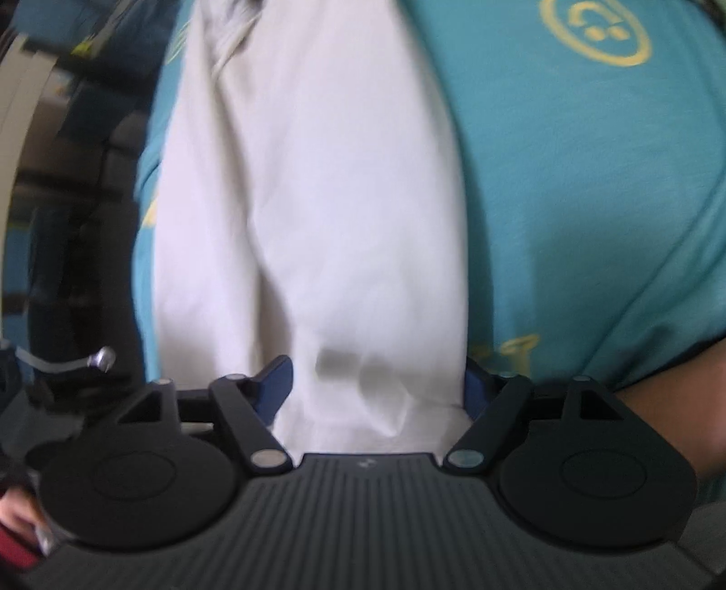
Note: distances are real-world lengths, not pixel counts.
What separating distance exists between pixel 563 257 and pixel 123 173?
172.4 centimetres

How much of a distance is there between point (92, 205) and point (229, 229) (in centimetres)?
176.7

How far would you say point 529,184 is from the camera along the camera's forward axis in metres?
0.145

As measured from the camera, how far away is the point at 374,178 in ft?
0.532

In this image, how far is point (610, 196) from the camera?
128 mm

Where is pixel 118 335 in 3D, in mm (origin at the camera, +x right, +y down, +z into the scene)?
(-1176, 248, 1255)

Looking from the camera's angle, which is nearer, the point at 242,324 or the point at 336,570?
the point at 336,570

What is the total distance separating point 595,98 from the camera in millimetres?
129

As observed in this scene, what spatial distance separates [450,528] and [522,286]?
128 mm

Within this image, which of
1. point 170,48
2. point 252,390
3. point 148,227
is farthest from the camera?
point 170,48

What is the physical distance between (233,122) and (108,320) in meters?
1.629

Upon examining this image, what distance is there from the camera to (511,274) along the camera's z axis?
0.149 meters

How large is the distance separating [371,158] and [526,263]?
0.301ft

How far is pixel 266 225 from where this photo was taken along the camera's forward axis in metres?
0.197

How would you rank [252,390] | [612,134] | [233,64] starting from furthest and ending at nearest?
[233,64]
[612,134]
[252,390]

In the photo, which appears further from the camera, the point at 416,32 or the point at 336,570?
the point at 416,32

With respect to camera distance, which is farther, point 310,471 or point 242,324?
point 242,324

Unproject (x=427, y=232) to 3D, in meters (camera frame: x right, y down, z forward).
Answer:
(0.025, -0.022, 0.142)

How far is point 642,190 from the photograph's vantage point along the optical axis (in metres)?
0.120

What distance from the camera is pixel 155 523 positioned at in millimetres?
34

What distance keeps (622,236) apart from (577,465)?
4.93 inches

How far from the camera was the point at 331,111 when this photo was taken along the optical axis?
6.81 inches

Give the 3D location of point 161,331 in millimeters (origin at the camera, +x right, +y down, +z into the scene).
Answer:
(-170, 40, 237)
